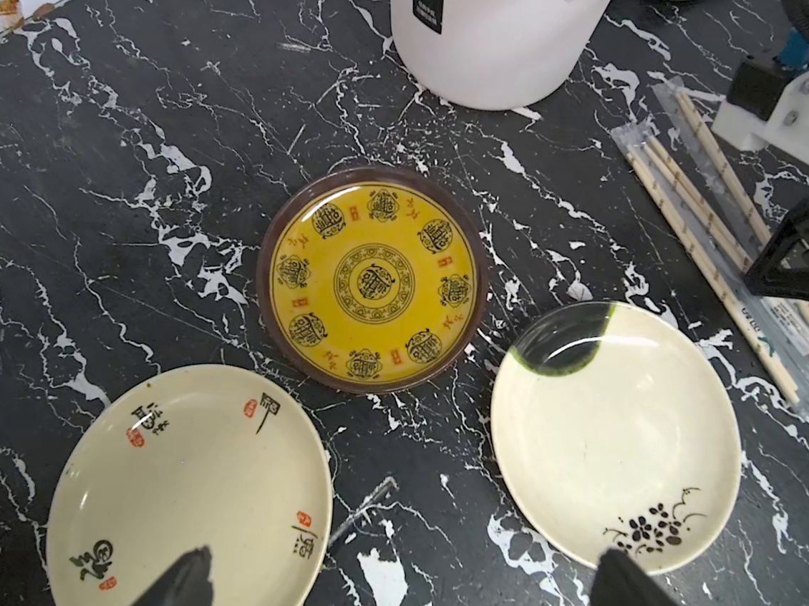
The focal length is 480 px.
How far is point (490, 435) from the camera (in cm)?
29.5
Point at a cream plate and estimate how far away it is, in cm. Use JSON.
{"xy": [195, 466], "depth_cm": 27.5}
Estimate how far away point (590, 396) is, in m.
0.301
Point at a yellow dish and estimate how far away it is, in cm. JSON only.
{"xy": [372, 278], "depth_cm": 32.0}
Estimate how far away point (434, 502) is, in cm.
28.1
